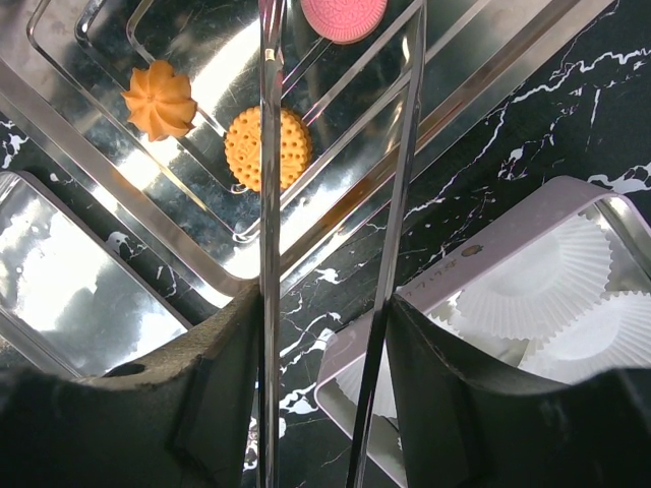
Input: The round orange cookie at 242,137 is fixed in place; which horizontal direction should the paper cup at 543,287 be shifted to reach it?
A. left
B. right
Output: A
Input: In this shot from the gripper camera, is the pink cookie at 344,20 aligned to within 20 mm with the direction the gripper points?
A. Yes
B. No
Output: B
Input: Taking the orange flower-shaped biscuit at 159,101 as the fixed target, in which direction, right or left, must the pink cookie at 344,20 travel within the frame?
A. left
B. right
Output: A
Input: Choose up or down. In the frame, which way is the paper cup from the round orange cookie at 242,137?
A. up
B. down
Output: B
Input: To get the pink cookie at 344,20 to the orange flower-shaped biscuit, which way does it have to go in the frame: down or up?
A. up
B. down
Output: B
